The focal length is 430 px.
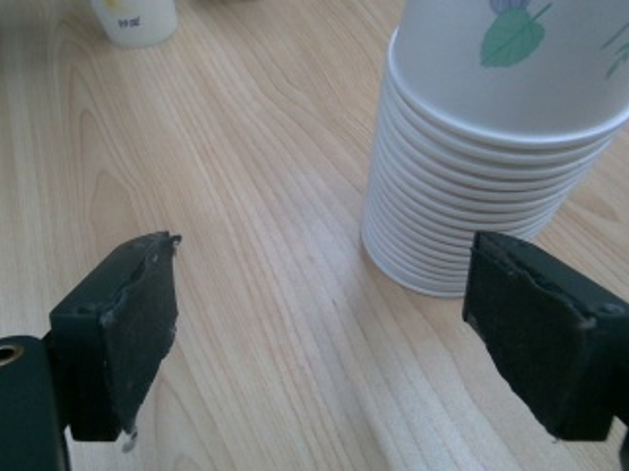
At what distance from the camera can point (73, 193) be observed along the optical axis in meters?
0.23

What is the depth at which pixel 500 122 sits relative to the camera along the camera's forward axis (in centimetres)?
11.2

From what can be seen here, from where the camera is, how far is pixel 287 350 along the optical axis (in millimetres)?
179

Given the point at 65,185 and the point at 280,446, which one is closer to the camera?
the point at 280,446

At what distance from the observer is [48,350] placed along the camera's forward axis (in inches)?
2.52

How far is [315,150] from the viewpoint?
242 mm

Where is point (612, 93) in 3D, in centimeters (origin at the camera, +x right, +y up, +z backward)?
(7.1, 3.4, -10.6)

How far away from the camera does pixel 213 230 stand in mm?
213

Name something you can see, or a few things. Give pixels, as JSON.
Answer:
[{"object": "single cup", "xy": [134, 18]}]

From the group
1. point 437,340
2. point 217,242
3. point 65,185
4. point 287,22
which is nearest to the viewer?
point 437,340

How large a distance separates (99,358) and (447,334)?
0.15 meters

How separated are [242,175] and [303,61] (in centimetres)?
10.5

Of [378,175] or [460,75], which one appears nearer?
[460,75]

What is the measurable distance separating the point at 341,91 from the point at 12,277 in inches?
8.29

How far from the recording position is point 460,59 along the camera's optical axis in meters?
0.10

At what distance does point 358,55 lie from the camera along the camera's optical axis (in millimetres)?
289

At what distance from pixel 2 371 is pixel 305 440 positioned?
4.91 inches

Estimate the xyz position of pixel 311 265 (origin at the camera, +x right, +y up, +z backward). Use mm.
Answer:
(-2, -14, -202)
